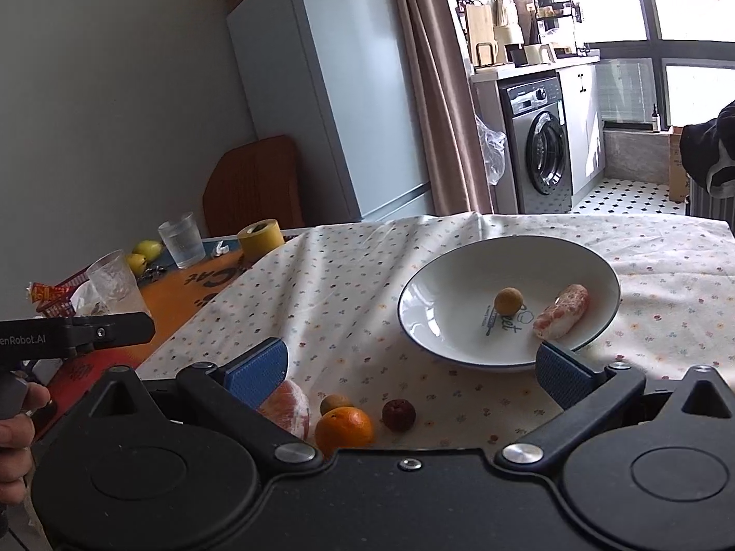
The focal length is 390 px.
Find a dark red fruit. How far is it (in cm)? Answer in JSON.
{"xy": [399, 414], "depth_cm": 27.0}
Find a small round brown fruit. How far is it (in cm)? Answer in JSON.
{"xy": [507, 301], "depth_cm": 35.5}
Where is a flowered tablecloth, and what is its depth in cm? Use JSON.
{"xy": [378, 270], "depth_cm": 51.5}
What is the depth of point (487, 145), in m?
1.529
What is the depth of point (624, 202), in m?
2.180
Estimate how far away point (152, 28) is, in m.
1.006
